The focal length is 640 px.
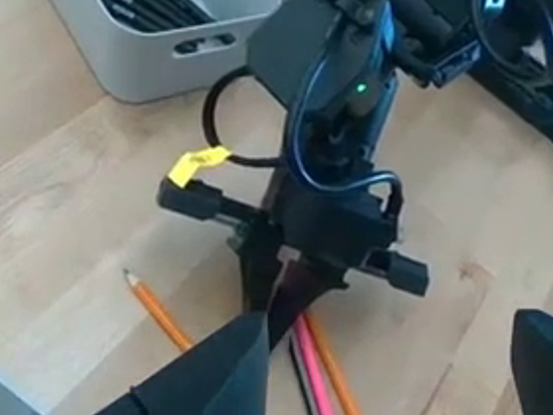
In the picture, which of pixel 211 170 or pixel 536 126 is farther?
pixel 536 126

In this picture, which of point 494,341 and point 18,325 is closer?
point 18,325

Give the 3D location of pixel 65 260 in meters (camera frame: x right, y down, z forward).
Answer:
(-0.133, 0.034, 0.419)

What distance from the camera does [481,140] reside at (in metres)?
0.610

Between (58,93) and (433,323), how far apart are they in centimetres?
33.0

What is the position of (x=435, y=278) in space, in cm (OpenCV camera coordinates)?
(12.9, 5.7, 50.3)

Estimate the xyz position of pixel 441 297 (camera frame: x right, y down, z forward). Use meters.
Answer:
(0.132, 0.072, 0.495)

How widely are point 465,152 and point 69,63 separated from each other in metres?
0.351

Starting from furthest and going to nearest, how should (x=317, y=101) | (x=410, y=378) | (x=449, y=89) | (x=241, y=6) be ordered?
(x=449, y=89), (x=241, y=6), (x=410, y=378), (x=317, y=101)

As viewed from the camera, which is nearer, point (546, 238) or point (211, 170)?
point (211, 170)

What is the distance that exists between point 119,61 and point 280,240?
173 mm

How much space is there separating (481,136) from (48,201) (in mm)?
398

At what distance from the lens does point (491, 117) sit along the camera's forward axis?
63.5 cm

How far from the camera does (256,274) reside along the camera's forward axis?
0.424 metres

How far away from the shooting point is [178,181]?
1.337 ft

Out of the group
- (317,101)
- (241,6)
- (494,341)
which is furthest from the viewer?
(241,6)

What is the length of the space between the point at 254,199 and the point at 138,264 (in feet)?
0.347

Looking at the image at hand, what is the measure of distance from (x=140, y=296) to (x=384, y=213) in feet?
0.544

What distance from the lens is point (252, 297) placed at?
425mm

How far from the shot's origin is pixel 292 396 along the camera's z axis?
41.6 cm

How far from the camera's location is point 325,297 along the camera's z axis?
0.463 metres

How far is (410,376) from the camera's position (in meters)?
0.449

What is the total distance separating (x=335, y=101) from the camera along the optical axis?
345 millimetres
